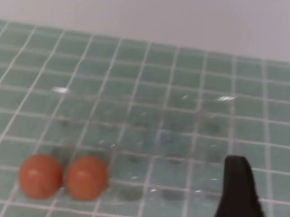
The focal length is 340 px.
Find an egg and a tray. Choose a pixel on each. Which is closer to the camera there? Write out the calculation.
Egg: at (86, 176), depth ≈ 35.0 cm
Tray: at (169, 133), depth ≈ 43.3 cm
Depths: 35.0 < 43.3
Closer to the camera: egg
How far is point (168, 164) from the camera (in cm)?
40.5
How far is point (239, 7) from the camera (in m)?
0.492
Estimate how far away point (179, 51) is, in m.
0.536
